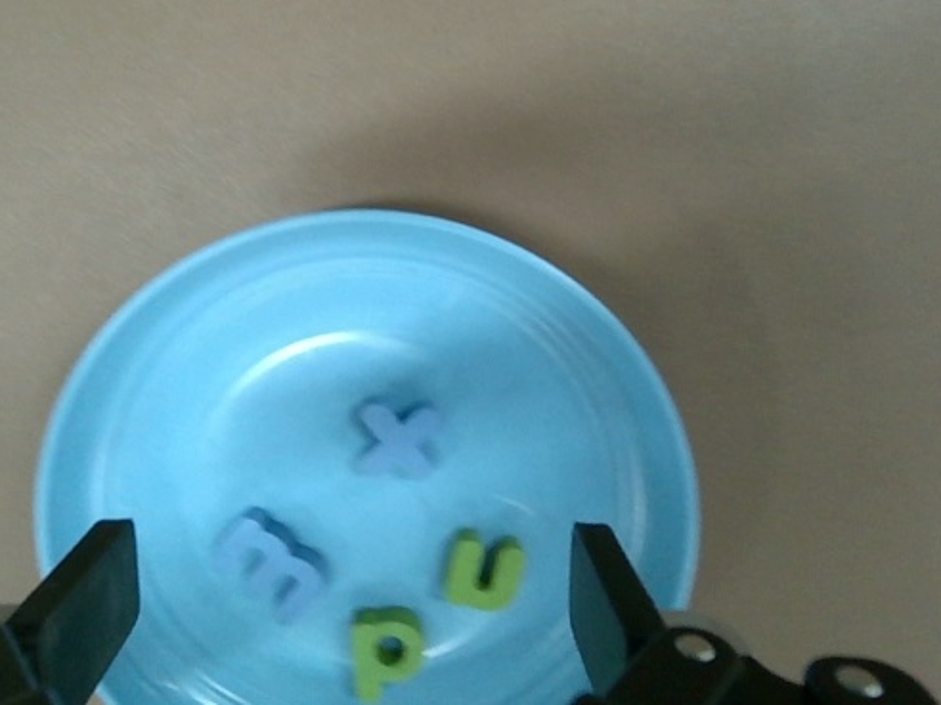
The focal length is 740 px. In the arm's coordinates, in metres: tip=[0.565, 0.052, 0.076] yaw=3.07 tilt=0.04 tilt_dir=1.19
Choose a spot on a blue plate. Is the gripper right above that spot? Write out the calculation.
Blue plate: pixel (349, 386)
Spot straight below the gripper: (370, 450)
Error right in the image ≈ -0.006 m
Error up in the image ≈ 0.020 m
Image right, in the arm's axes = (cos(yaw), sin(yaw)) = (cos(3.07), sin(3.07)) = (-0.997, 0.072)
Image up, in the arm's axes = (-sin(yaw), cos(yaw)) = (-0.072, -0.997)
Move = error right × image right + error up × image up = -0.006 × (-0.997, 0.072) + 0.020 × (-0.072, -0.997) = (0.005, -0.020) m
Target = tip + move = (0.565, 0.052) + (0.005, -0.020) = (0.570, 0.032) m
Distance to move = √(0.005² + (-0.020)²) = 0.021 m
Lined up (within 0.02 m)? 0.021 ≥ 0.02, so no
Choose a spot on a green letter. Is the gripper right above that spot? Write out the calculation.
Green letter: pixel (387, 639)
Spot straight below the gripper: (370, 450)
Error right in the image ≈ 0.004 m
Error up in the image ≈ -0.069 m
Image right, in the arm's axes = (cos(yaw), sin(yaw)) = (cos(3.07), sin(3.07)) = (-0.997, 0.072)
Image up, in the arm's axes = (-sin(yaw), cos(yaw)) = (-0.072, -0.997)
Move = error right × image right + error up × image up = 0.004 × (-0.997, 0.072) + (-0.069) × (-0.072, -0.997) = (0.001, 0.069) m
Target = tip + move = (0.565, 0.052) + (0.001, 0.069) = (0.566, 0.121) m
Distance to move = √(0.001² + 0.069²) = 0.069 m
Lined up (within 0.02 m)? 0.069 ≥ 0.02, so no
